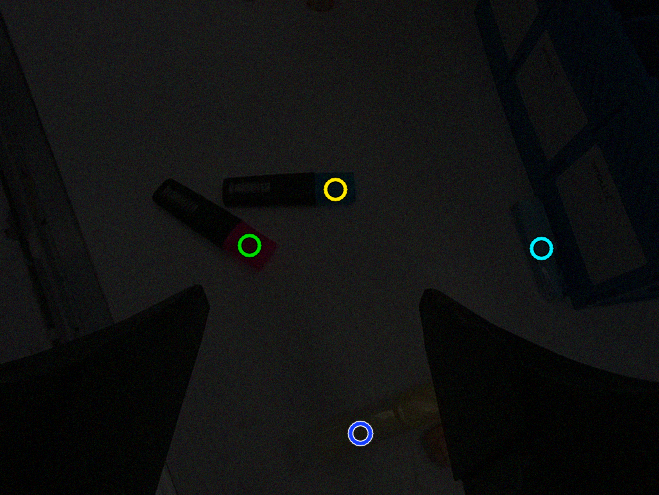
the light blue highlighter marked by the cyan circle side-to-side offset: right by 17 cm
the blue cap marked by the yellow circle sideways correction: right by 1 cm
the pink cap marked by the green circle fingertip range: 16 cm
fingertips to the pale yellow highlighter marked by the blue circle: 15 cm
